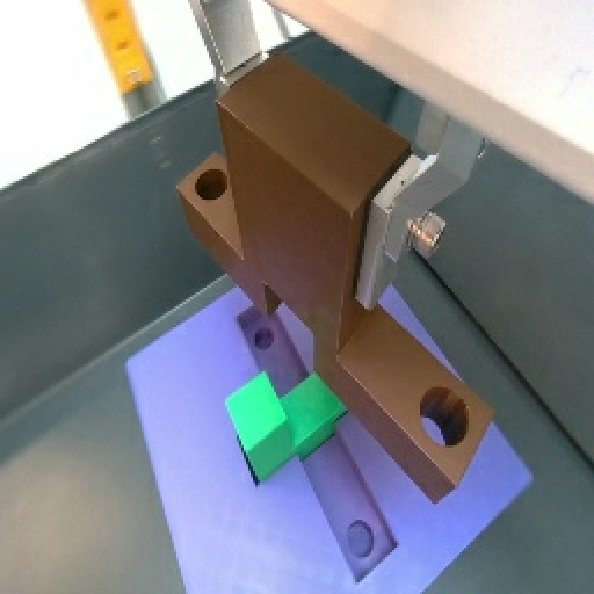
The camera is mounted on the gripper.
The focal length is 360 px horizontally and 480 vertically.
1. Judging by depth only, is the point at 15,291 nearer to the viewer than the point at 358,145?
no
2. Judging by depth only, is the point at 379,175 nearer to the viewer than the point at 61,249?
yes
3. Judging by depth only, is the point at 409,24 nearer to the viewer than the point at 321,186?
yes
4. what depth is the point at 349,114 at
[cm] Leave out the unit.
12
